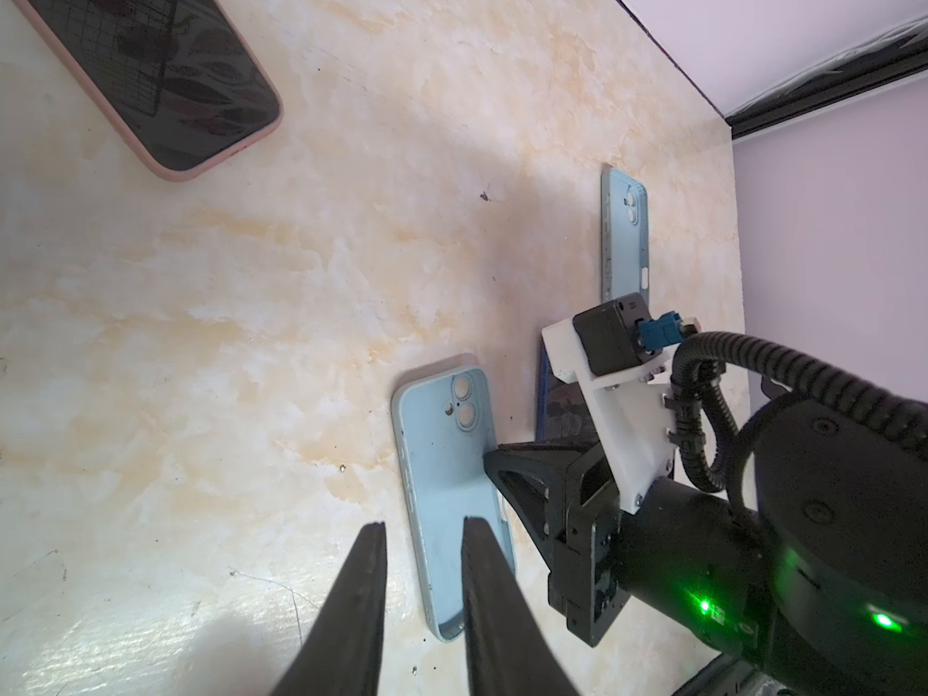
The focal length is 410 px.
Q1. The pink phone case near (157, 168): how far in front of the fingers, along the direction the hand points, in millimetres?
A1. 130 mm

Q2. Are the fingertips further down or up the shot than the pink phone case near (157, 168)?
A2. down

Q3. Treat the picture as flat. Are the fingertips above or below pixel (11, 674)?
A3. above

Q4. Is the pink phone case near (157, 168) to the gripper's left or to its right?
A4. left

